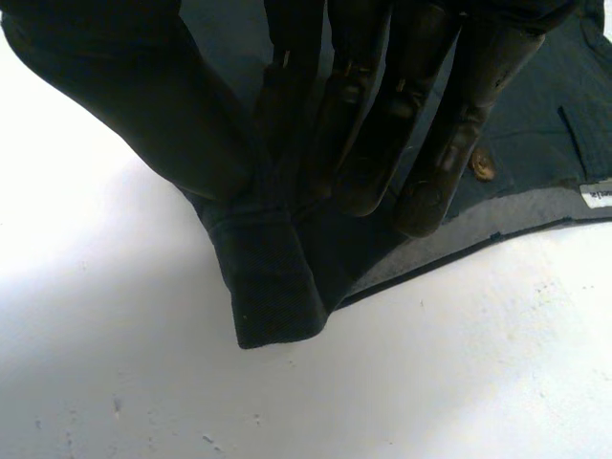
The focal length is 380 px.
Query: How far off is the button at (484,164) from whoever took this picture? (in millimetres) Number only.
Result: 221
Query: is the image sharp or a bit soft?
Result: a bit soft
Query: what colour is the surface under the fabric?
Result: The surface is white.
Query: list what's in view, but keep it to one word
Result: Clothing
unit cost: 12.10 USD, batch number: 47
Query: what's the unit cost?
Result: 12.10 USD
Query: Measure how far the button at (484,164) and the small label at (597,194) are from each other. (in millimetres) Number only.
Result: 91
